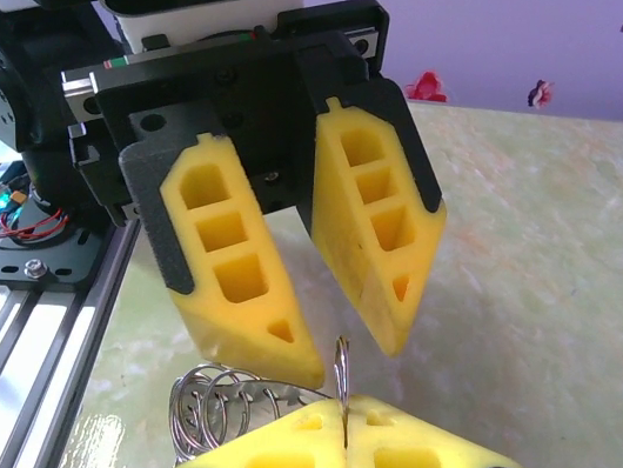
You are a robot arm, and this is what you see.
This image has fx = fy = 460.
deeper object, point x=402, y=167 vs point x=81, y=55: point x=81, y=55
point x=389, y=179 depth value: 122 mm
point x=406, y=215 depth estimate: 118 mm
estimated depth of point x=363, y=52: 154 mm
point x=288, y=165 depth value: 162 mm
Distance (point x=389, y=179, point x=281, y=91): 44 mm
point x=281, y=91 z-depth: 138 mm
